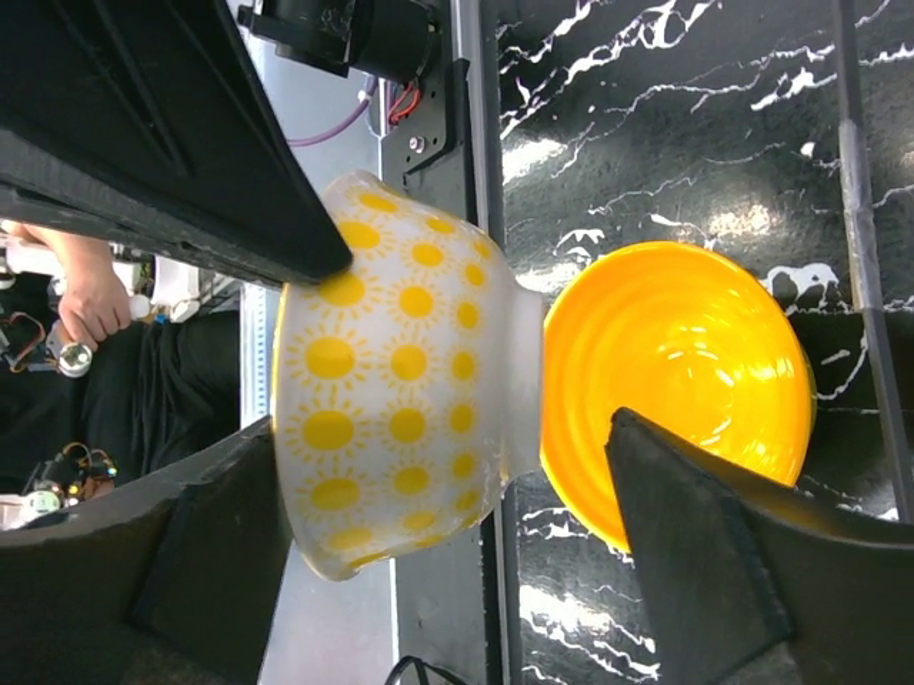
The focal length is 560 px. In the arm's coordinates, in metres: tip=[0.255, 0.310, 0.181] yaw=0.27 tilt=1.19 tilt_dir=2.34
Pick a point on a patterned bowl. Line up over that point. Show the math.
Patterned bowl: at (407, 363)
Spot straight below the gripper: (725, 408)
Gap right in the picture ≈ 0.017 m, after correcting for the viewing angle (in raw pixels, the point is left of the landing spot)
Gap up in the picture ≈ 0.014 m
Picture right, in the arm's axes = (cos(yaw), sin(yaw)) = (cos(0.27), sin(0.27)) = (0.964, 0.267)
Picture up, in the arm's axes = (-sin(yaw), cos(yaw)) = (-0.267, 0.964)
Move = gap right * picture right + gap up * picture up = 0.017 * (0.964, 0.267) + 0.014 * (-0.267, 0.964) = (0.013, 0.018) m
Goal = tip + move = (0.255, 0.310) + (0.013, 0.018) = (0.268, 0.328) m
Distance to move = sqrt(0.013^2 + 0.018^2) = 0.022 m
Already lined up (within 0.02 m)? 0.022 >= 0.02, so no
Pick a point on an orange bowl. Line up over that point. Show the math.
Orange bowl: at (664, 331)
Spot straight below the gripper: (725, 408)
Gap right in the picture ≈ -0.021 m
Gap up in the picture ≈ 0.035 m
Picture right, in the arm's axes = (cos(yaw), sin(yaw)) = (cos(0.27), sin(0.27)) = (0.964, 0.267)
Picture up, in the arm's axes = (-sin(yaw), cos(yaw)) = (-0.267, 0.964)
Move = gap right * picture right + gap up * picture up = -0.021 * (0.964, 0.267) + 0.035 * (-0.267, 0.964) = (-0.030, 0.028) m
Goal = tip + move = (0.255, 0.310) + (-0.030, 0.028) = (0.225, 0.338) m
Distance to move = sqrt((-0.030)^2 + 0.028^2) = 0.041 m
Already lined up (within 0.02 m)? 0.041 >= 0.02, so no
